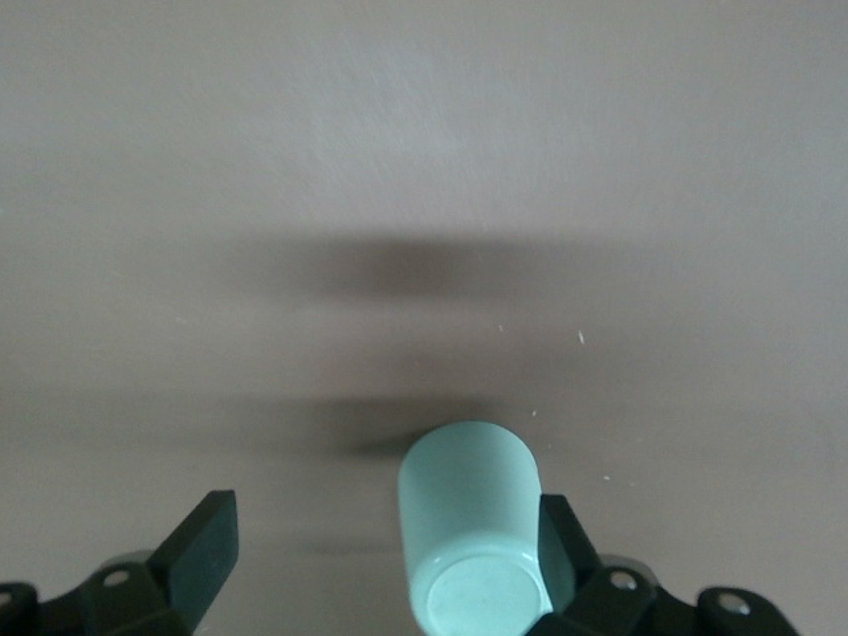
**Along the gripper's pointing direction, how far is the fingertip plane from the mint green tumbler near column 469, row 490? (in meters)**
Something like 0.047 m.

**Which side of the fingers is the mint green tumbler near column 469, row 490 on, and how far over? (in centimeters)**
I'd say 2.9 cm to the right.

